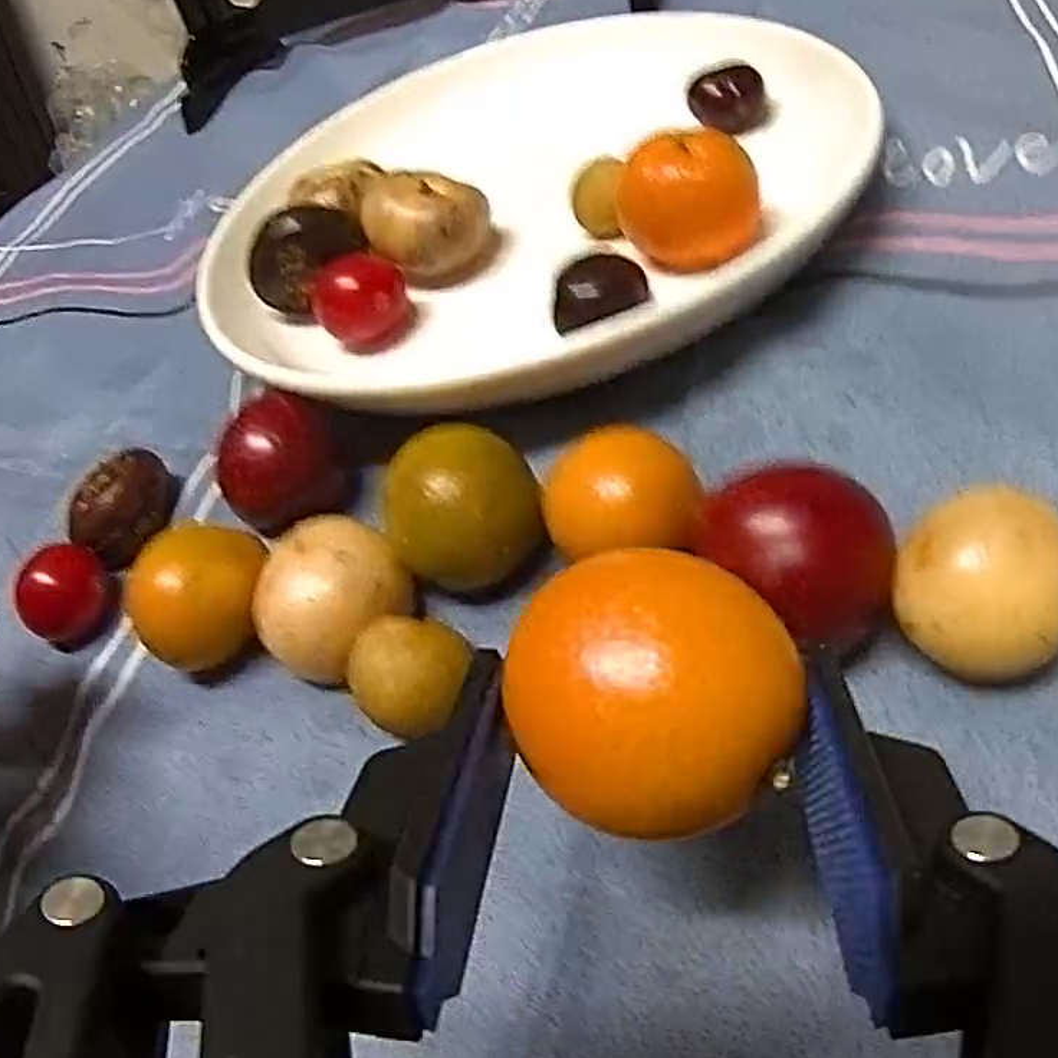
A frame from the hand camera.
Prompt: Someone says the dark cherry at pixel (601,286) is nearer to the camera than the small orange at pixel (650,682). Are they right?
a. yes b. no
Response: b. no

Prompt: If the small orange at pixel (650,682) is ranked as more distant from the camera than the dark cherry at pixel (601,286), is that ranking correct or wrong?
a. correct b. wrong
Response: b. wrong

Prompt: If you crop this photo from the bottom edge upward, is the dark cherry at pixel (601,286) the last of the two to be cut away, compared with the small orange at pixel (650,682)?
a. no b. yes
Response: b. yes

